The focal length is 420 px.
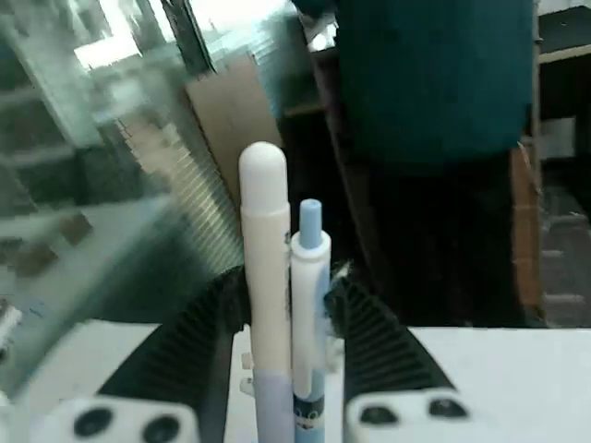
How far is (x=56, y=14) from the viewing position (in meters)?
0.82

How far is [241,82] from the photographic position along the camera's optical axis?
1.43 meters

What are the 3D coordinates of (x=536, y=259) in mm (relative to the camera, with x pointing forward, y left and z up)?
(1406, -782, -128)

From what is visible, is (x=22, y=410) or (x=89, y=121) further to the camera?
(x=89, y=121)

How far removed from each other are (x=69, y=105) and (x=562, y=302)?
1.68 m

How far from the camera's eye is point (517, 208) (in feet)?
4.27

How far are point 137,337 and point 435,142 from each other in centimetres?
76.1

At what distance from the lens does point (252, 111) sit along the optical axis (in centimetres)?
147.8

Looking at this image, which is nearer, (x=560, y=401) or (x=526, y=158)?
(x=560, y=401)

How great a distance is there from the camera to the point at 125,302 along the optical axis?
93.1cm

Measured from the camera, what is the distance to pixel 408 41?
0.87 metres

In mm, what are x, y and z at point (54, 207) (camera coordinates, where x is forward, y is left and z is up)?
(807, 484, 29)

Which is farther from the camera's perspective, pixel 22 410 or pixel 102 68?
pixel 102 68

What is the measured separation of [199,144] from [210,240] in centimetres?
28.0

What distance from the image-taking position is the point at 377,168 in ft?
3.65

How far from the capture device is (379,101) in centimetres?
97.0

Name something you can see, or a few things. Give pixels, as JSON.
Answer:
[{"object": "white pen", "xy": [265, 277]}, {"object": "blue-and-white pen", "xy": [309, 296]}]

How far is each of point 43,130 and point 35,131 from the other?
0.055 ft
